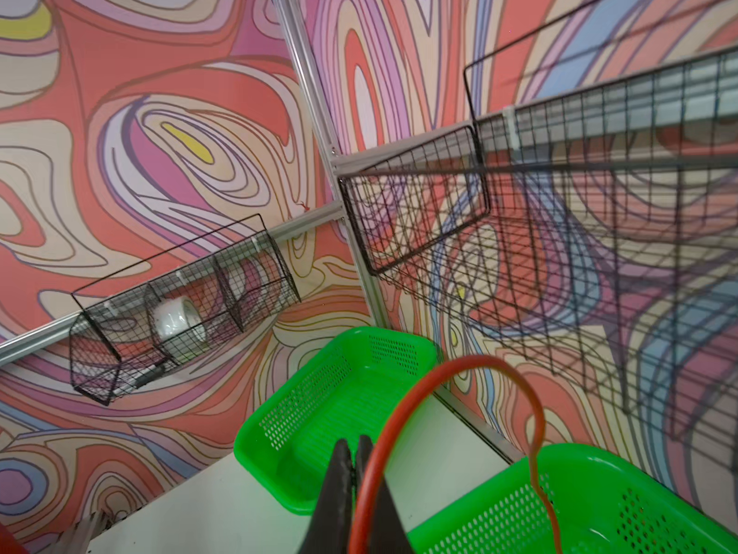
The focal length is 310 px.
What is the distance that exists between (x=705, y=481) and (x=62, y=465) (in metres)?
0.985

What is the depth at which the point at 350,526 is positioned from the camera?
0.062 metres

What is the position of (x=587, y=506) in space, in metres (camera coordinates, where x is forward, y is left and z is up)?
(0.387, -0.259, -0.255)

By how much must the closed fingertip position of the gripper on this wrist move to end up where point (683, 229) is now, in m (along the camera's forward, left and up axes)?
(0.153, -0.241, 0.084)

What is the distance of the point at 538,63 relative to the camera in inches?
11.28

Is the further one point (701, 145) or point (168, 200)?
point (168, 200)

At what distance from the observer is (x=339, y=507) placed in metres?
0.066

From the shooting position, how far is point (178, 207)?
588 mm

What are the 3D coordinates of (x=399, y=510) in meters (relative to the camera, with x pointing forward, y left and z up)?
(0.066, -0.006, -0.046)

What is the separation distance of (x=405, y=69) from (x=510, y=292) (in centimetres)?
31.6

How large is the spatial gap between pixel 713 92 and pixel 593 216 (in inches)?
5.27

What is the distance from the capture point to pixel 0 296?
0.496m

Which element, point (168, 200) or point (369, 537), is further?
point (168, 200)

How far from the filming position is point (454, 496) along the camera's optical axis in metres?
0.469

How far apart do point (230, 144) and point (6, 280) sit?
443mm

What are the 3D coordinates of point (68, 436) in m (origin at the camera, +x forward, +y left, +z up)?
(0.583, 0.603, -0.297)

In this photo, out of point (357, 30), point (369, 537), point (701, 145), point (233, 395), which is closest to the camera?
point (369, 537)

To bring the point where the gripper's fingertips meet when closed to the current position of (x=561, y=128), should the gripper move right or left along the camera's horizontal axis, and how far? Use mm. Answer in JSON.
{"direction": "right", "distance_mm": 148}

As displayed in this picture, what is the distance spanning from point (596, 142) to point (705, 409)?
0.231 m

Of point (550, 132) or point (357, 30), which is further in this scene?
point (357, 30)

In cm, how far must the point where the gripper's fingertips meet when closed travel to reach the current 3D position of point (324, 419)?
62.6

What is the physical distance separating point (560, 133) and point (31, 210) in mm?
762

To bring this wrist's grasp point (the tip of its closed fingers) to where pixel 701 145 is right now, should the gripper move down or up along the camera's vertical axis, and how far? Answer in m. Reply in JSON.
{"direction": "up", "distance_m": 0.133}

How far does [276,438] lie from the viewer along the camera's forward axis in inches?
24.30

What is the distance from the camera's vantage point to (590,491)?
382 millimetres

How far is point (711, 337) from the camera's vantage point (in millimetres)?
260

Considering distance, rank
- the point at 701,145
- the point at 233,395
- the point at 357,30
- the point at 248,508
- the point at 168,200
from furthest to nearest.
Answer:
the point at 233,395, the point at 168,200, the point at 248,508, the point at 357,30, the point at 701,145
